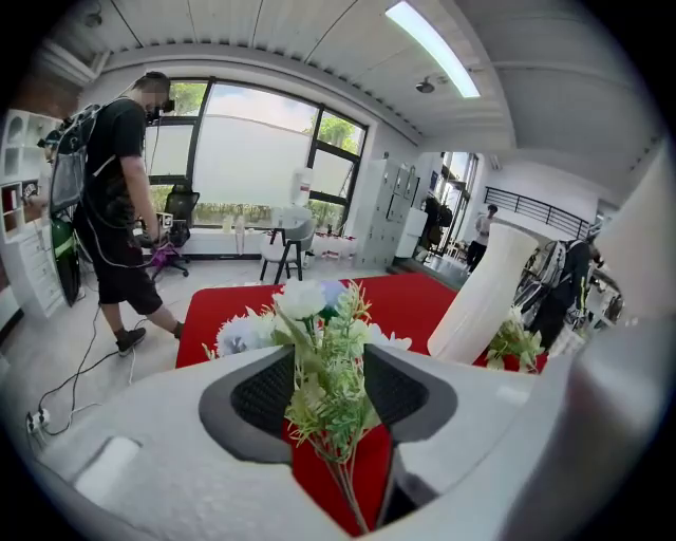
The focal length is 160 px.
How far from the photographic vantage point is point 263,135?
1812 millimetres

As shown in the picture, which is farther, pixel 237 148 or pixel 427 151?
pixel 427 151

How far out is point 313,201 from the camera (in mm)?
2686

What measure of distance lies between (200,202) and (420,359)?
279.0 centimetres

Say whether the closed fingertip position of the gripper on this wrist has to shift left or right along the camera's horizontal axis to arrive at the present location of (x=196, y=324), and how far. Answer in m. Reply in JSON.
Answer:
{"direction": "left", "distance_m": 0.226}

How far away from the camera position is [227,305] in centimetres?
26.2

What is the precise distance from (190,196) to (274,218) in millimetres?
1245

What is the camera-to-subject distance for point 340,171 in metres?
2.654

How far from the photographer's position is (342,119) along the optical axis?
7.125 ft

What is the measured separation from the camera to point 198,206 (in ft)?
5.947

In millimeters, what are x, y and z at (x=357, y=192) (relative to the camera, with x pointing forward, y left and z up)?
(2712, -431, 1353)

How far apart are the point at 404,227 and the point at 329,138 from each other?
208.1 cm

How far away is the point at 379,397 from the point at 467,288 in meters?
0.224

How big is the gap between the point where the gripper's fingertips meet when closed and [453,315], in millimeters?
218

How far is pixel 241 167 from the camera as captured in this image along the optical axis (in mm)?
1881

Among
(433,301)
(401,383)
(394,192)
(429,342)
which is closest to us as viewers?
(401,383)

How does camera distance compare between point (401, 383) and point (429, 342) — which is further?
point (429, 342)

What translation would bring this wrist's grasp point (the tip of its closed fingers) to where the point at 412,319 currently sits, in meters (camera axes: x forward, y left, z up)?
(0.231, -0.176, -0.068)

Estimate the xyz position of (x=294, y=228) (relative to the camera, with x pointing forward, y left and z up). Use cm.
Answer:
(170.9, 43.5, 43.0)

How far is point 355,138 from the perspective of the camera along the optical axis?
2.439m

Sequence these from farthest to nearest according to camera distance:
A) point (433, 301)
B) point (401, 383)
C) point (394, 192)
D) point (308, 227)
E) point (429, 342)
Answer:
1. point (394, 192)
2. point (308, 227)
3. point (433, 301)
4. point (429, 342)
5. point (401, 383)

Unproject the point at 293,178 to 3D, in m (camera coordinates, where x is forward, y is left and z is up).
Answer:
(1.791, 0.499, 1.107)

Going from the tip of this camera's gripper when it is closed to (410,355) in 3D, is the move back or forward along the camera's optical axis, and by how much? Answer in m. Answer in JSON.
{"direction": "back", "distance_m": 0.032}

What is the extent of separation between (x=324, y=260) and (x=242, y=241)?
1.282 metres

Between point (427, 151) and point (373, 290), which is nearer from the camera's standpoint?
point (373, 290)

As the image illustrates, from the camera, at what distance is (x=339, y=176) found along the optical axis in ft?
8.842

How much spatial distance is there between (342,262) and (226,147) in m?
2.530
